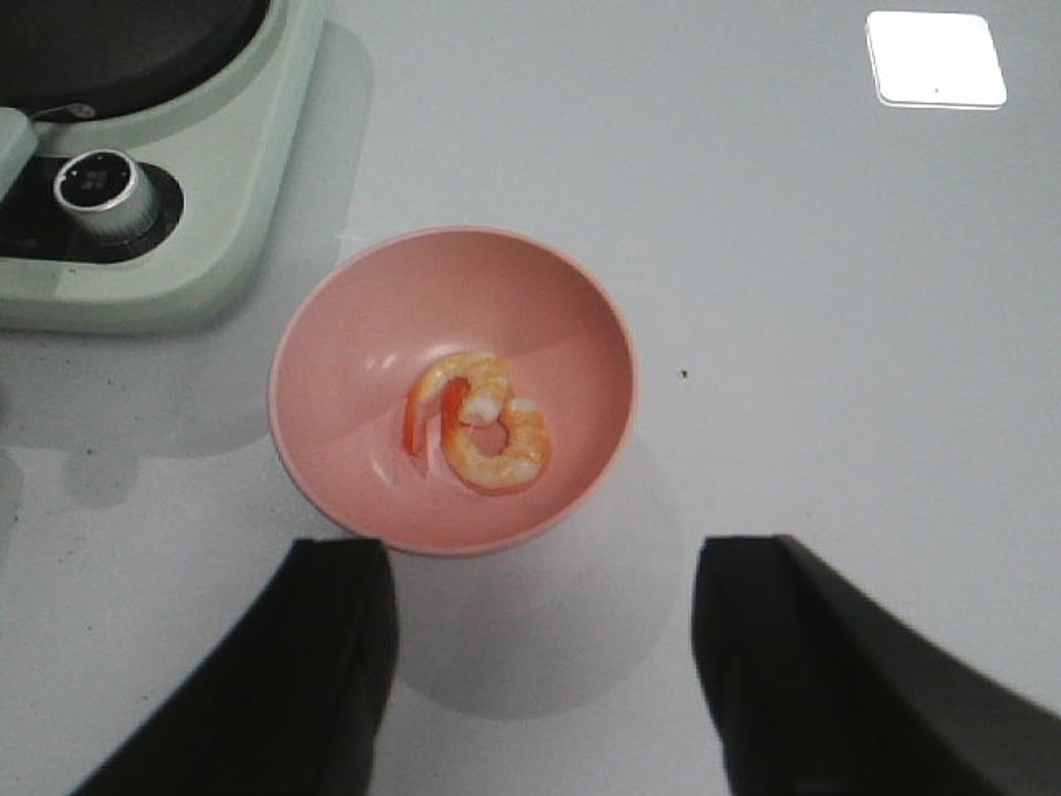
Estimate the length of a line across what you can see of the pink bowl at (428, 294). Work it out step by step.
Real span: about 13.3 cm
Edges: (269, 391), (635, 391)
Apparent span = 635 - 269 = 366 px
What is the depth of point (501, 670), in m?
0.306
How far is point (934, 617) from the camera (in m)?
0.314
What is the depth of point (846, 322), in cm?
37.7
